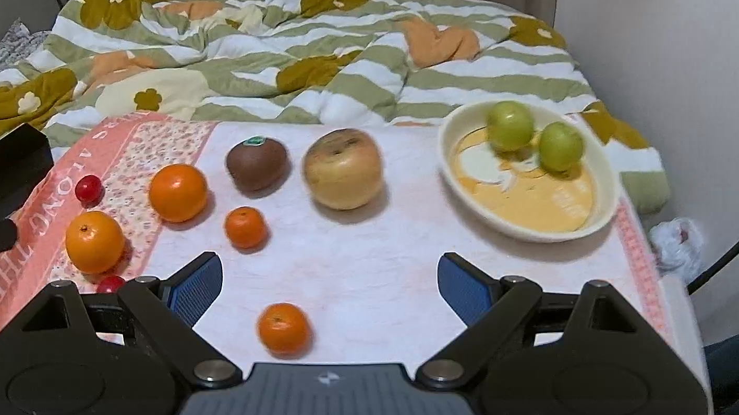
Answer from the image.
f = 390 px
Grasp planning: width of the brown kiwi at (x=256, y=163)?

about 59 mm

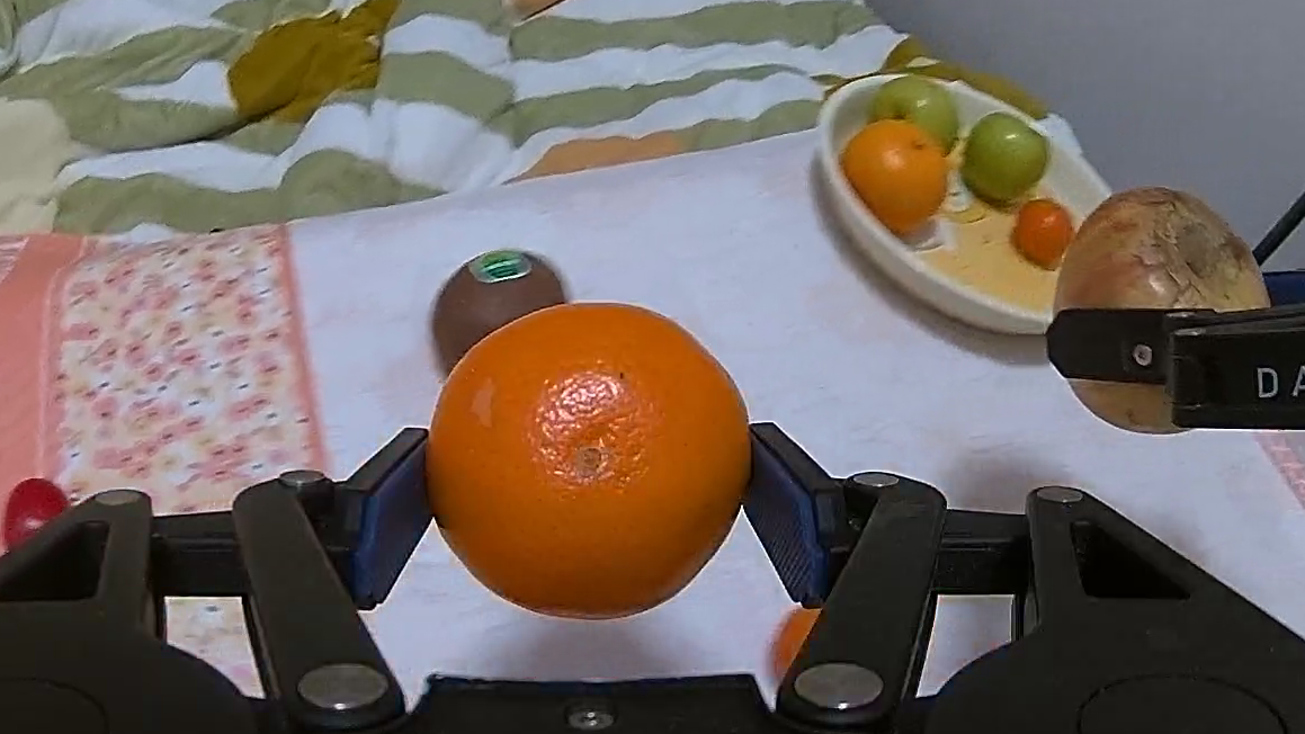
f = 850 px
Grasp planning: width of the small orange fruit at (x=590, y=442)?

about 53 mm

